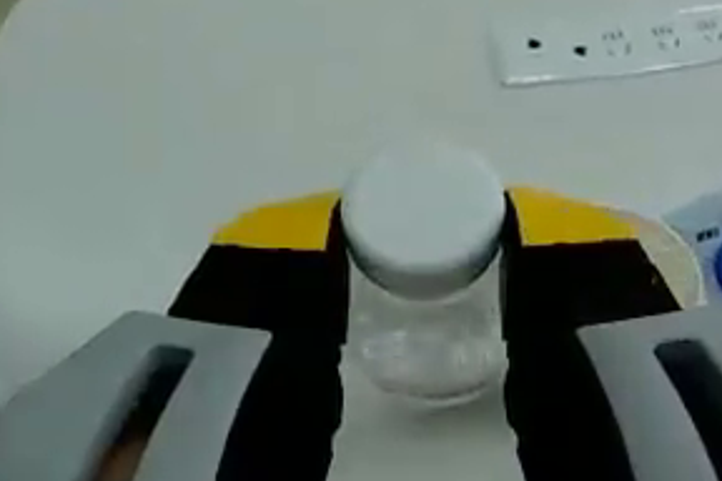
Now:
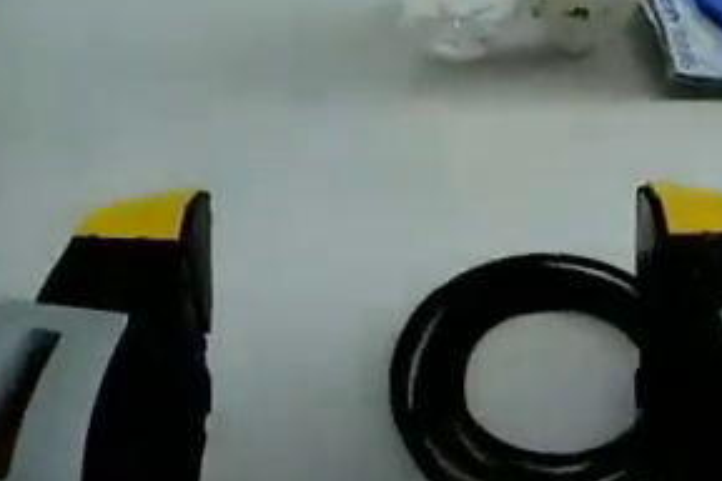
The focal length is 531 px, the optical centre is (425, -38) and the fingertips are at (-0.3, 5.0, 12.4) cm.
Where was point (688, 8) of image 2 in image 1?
[709, 291]
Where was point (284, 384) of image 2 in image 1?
out of view
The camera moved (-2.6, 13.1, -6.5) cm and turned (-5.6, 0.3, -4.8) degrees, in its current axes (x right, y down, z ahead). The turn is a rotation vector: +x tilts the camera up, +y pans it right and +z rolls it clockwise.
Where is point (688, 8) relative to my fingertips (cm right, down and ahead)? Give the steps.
Match in image 1: (709, 291)
Lens distortion: too large to triangulate
Depth ≈ 28.1 cm
Right of the camera ≈ 15.3 cm
Down from the camera ≈ 2.7 cm
Offset = (right, down, depth) - fingertips = (15.3, 2.7, 28.1) - (-0.3, 5.0, 12.4) = (15.6, -2.3, 15.7) cm
Would closing now pinch that exact spot? no
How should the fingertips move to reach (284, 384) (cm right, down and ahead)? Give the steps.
Match in image 1: out of view, so can't triangulate
Depth ≈ 13.9 cm
Right of the camera ≈ -5.0 cm
Down from the camera ≈ 15.0 cm
Offset = (right, down, depth) - fingertips = (-5.0, 15.0, 13.9) - (-0.3, 5.0, 12.4) = (-4.7, 10.0, 1.5) cm
Would closing now pinch that exact spot? no
